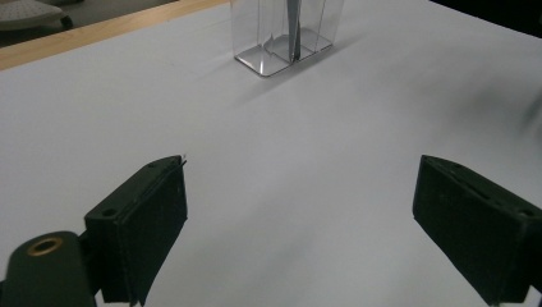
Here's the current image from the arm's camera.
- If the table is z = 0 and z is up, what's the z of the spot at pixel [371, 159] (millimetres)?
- about 0 mm
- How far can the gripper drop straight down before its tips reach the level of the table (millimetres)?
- about 91 mm
